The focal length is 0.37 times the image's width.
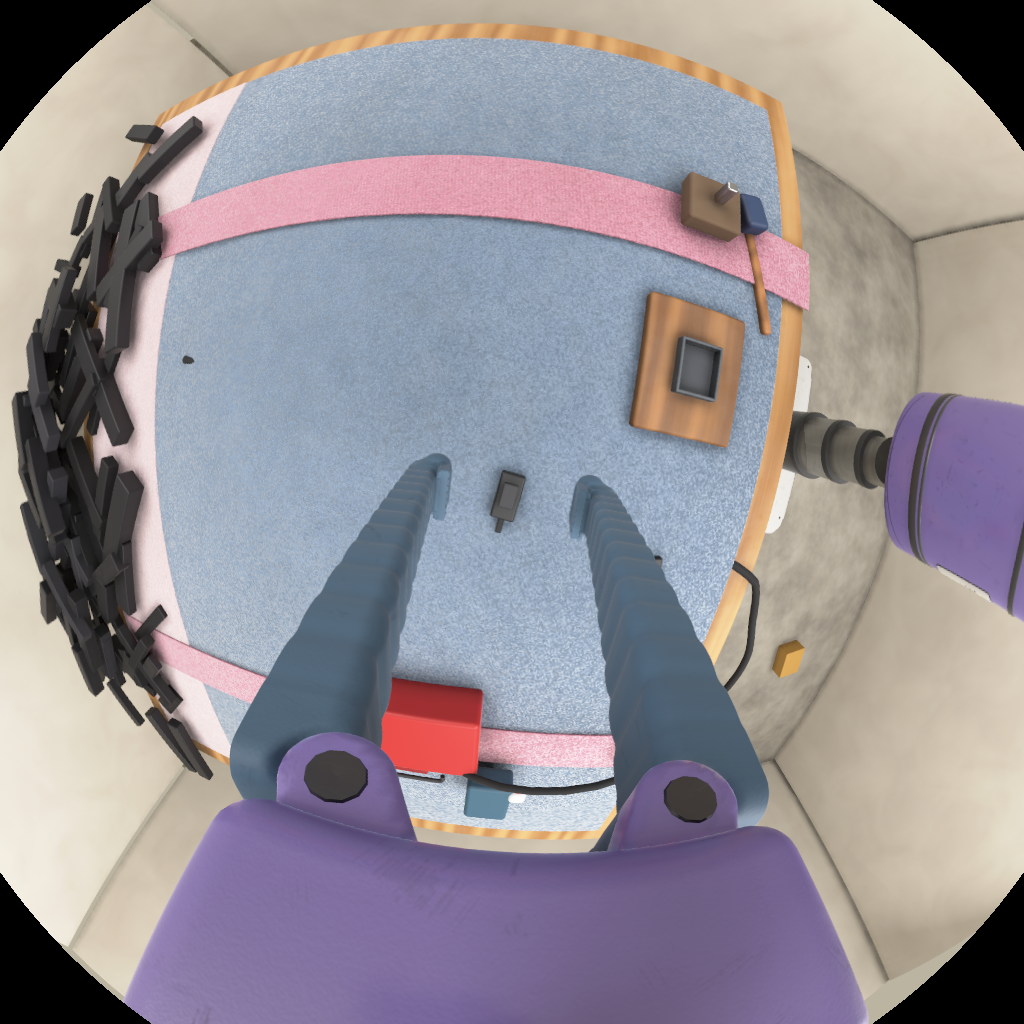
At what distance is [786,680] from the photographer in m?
1.458

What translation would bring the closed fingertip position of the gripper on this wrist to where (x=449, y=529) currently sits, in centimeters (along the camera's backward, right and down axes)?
(-16.5, -7.8, 3.6)

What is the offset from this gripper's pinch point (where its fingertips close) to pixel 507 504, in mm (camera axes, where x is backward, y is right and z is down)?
(-136, -5, 6)

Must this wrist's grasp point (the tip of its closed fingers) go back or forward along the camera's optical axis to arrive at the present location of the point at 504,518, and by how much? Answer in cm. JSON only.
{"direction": "forward", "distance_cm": 14.9}

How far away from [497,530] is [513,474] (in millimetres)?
73

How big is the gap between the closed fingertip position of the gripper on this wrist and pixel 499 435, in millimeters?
153

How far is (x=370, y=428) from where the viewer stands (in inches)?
17.05

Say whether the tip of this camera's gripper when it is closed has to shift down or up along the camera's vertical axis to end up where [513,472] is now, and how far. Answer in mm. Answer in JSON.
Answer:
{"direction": "up", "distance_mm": 33}

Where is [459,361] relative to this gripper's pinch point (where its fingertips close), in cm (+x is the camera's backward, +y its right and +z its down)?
(-10.9, -6.0, -16.0)

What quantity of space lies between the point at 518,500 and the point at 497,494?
2.6cm

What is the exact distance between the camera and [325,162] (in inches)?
12.64

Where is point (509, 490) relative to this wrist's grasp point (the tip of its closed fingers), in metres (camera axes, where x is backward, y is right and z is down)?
(-0.132, -0.002, -0.011)

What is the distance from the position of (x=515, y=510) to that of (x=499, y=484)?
0.037 m

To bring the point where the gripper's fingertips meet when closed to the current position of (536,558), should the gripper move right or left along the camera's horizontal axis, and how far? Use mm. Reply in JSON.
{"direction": "right", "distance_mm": 32}

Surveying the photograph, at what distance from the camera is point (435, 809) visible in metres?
0.657

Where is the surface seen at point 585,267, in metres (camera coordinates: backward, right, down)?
(-0.377, 0.087, -0.290)

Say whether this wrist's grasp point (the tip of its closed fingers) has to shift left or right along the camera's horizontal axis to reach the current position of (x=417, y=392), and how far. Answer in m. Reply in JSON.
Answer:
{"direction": "left", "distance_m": 0.111}

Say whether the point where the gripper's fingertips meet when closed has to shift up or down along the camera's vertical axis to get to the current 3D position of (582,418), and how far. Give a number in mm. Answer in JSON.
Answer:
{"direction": "up", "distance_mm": 96}

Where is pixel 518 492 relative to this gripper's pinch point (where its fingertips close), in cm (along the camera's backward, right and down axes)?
(-14.0, 0.8, -0.9)

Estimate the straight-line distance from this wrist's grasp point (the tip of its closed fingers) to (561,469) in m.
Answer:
0.160
